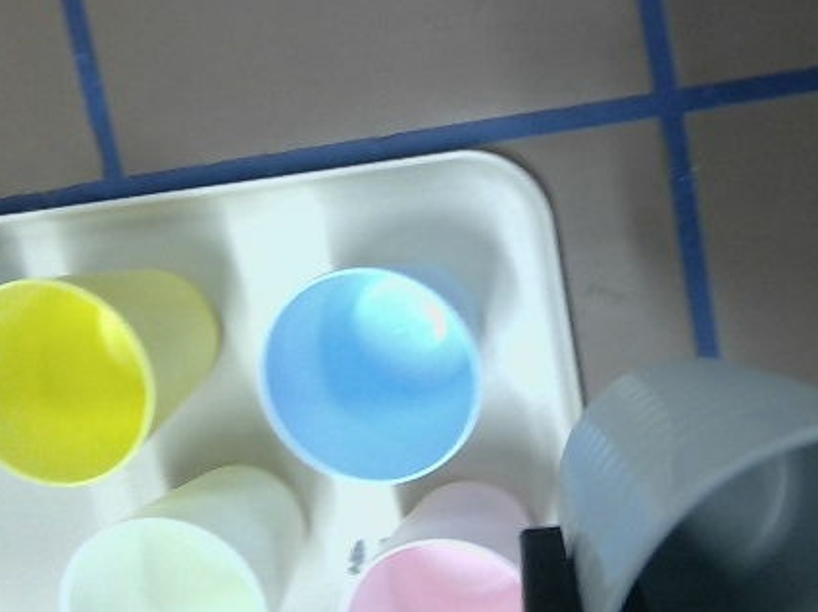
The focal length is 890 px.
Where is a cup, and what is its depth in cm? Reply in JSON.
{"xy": [68, 366], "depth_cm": 35.4}
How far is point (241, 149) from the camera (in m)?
0.380
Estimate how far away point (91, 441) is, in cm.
33.3
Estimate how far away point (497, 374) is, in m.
0.380
